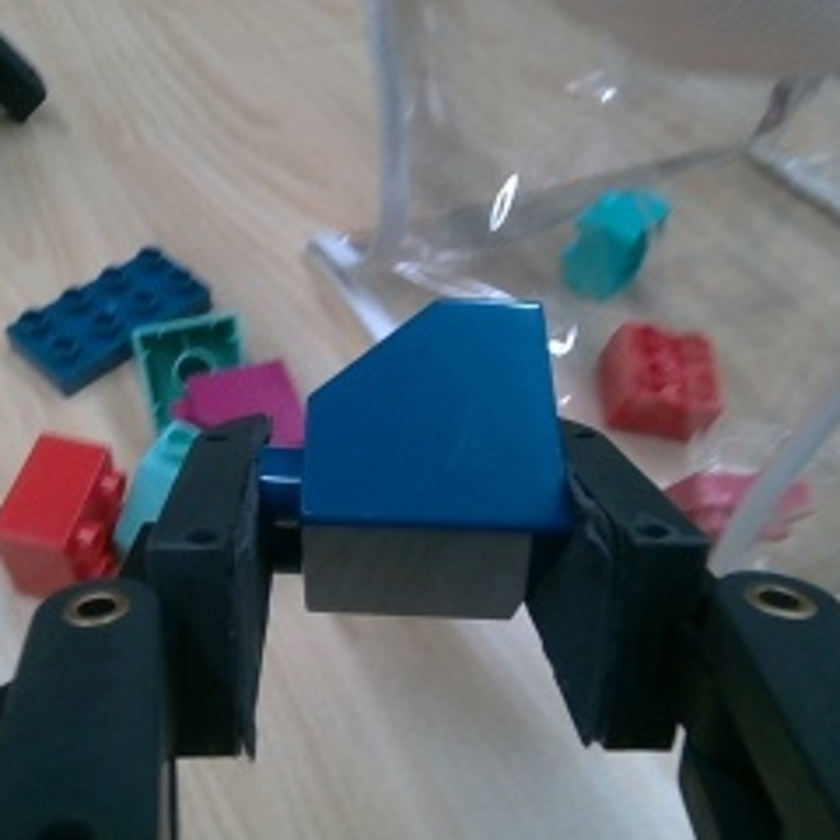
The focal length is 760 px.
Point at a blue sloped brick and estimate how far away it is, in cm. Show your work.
Position in the image: (435, 421)
Edge pixels: (434, 302), (434, 614)
Size in the image = 614 - 302 = 312 px
Physical size ≈ 4.0 cm
Distance = focal length × physical size / size in the image = 760 × 4.0 / 312 = 9.7 cm
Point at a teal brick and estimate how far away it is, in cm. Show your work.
Position in the image: (614, 239)
Edge pixels: (581, 295), (637, 190)
Size in the image = √((637 - 581)² + (295 - 190)²) = 119 px
Physical size ≈ 4.4 cm
Distance = focal length × physical size / size in the image = 760 × 4.4 / 119 = 28.1 cm
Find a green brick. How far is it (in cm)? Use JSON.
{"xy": [187, 358], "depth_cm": 23.5}
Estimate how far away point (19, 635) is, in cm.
19.4
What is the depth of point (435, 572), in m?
0.091
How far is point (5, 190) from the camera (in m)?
0.309
